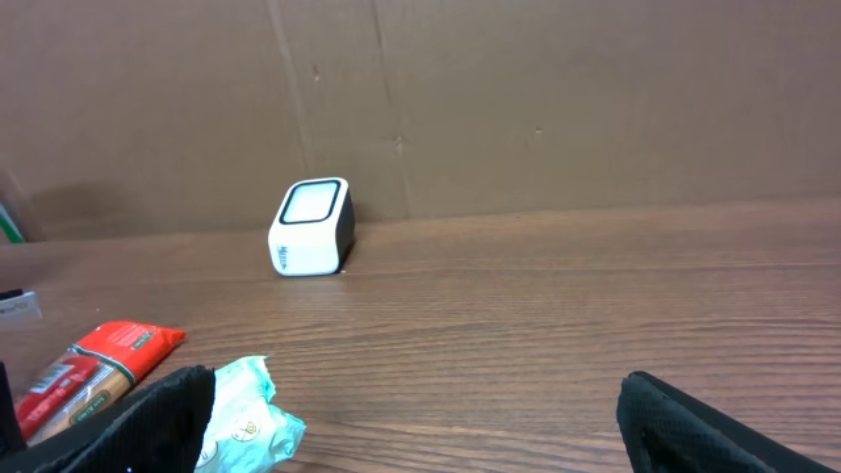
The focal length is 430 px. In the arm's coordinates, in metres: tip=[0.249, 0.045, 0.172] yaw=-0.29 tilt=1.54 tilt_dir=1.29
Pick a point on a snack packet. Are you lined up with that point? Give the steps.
Snack packet: at (129, 346)
Spot straight below the gripper: below the picture
Error right in the picture: about -0.302 m
Error up in the picture: about 0.241 m
Picture right, in the arm's axes = (cos(yaw), sin(yaw)) = (cos(-0.29), sin(-0.29)) = (0.958, -0.286)
Picture up, in the arm's axes = (-sin(yaw), cos(yaw)) = (0.286, 0.958)
Move = error right * picture right + error up * picture up = -0.302 * (0.958, -0.286) + 0.241 * (0.286, 0.958) = (-0.220, 0.317) m
Goal = tip + move = (0.249, 0.045) + (-0.220, 0.317) = (0.029, 0.362) m
Length of the move = sqrt((-0.220)^2 + 0.317^2) = 0.386 m
Lined up (within 0.02 m)? 0.386 >= 0.02, so no
